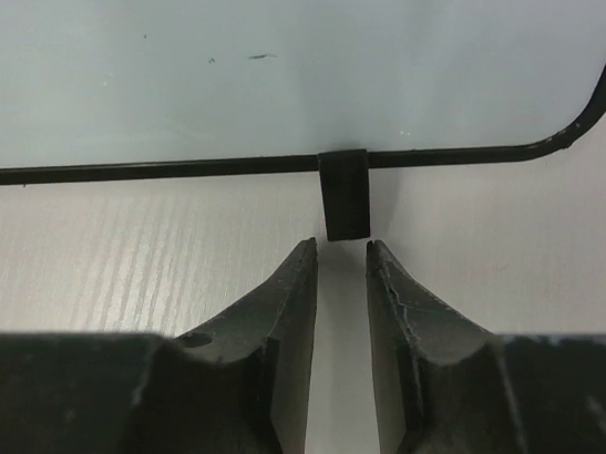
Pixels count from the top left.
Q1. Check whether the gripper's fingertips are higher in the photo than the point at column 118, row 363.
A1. Yes.

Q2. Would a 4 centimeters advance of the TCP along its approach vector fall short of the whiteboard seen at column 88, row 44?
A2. No.

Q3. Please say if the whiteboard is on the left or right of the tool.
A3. left

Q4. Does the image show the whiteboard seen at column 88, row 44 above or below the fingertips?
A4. Above.

